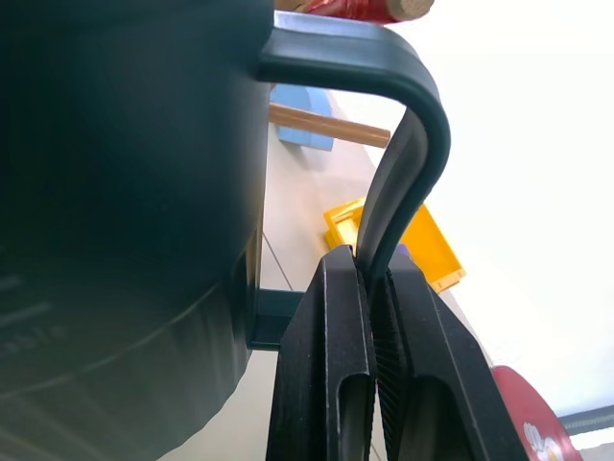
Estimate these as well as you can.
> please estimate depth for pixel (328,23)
6.0 cm
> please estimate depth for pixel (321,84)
5.5 cm
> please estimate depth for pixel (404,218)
6.7 cm
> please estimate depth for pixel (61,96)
4.4 cm
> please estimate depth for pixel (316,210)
41.4 cm
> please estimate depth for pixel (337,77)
5.4 cm
